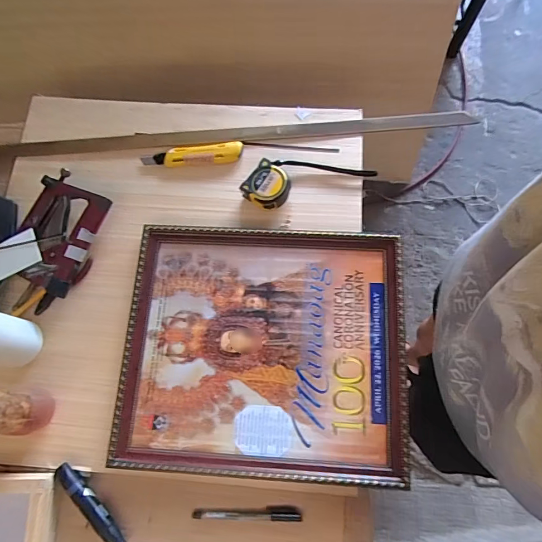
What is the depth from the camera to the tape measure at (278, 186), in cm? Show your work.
Edge pixels: (256, 167), (376, 176)
Real size across the view ~ 19.1 cm
Size in pixels = sqrt((376 - 256)**2 + (176 - 167)**2) = 120 px
Focal length ~ 390 px
Depth = focal length * real size / size in pixels = 390 * 19.1 / 120 = 62.1 cm
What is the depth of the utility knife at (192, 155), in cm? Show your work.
Edge pixels: (141, 161), (242, 151)
Real size across the view ~ 17.1 cm
Size in pixels = sqrt((242 - 141)**2 + (161 - 151)**2) = 101 px
Depth = focal length * real size / size in pixels = 390 * 17.1 / 101 = 66.0 cm
